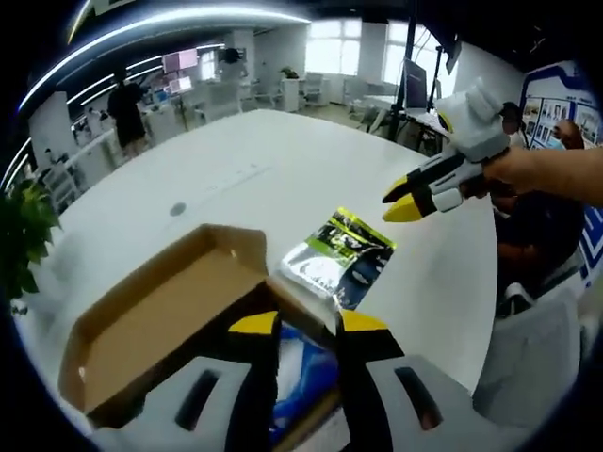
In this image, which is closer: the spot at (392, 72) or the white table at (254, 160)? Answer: white table at (254, 160)
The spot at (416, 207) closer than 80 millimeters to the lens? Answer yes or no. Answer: No
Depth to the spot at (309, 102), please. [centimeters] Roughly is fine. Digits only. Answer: 402
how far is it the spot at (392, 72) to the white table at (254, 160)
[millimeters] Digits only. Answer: 4702
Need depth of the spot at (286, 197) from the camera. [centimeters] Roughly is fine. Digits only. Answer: 38
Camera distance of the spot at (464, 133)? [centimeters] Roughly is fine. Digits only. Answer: 13
